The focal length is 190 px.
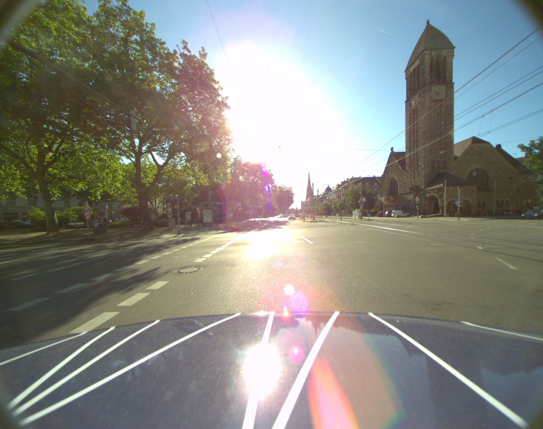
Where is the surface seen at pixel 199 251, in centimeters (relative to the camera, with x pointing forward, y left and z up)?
(854, 325, -157)

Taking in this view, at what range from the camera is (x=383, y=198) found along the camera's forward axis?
198 ft

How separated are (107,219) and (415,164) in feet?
214

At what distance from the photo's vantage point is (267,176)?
192 feet

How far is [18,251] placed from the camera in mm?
11148

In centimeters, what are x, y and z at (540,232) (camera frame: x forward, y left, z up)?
(1380, -1942, -116)

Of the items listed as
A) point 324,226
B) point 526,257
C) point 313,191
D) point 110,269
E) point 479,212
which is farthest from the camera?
point 479,212

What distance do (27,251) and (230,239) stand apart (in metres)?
11.3

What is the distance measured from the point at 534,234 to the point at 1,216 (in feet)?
274

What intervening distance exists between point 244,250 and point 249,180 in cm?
5370

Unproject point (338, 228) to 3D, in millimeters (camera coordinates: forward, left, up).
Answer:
(18625, -6460, -1176)

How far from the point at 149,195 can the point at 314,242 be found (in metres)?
18.8

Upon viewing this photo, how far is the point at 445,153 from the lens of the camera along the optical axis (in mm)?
47350

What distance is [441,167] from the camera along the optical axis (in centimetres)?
4735

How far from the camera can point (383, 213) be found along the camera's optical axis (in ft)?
192

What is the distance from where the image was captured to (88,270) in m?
6.05

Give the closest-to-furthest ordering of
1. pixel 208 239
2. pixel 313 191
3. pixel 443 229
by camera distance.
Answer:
pixel 208 239 → pixel 443 229 → pixel 313 191

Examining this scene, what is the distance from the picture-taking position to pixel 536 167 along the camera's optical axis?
58.8 m

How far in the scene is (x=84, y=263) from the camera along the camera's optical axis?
6990 mm

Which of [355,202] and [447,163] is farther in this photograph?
[355,202]

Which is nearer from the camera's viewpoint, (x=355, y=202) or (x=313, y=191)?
(x=313, y=191)

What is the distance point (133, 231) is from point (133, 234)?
3.04 meters
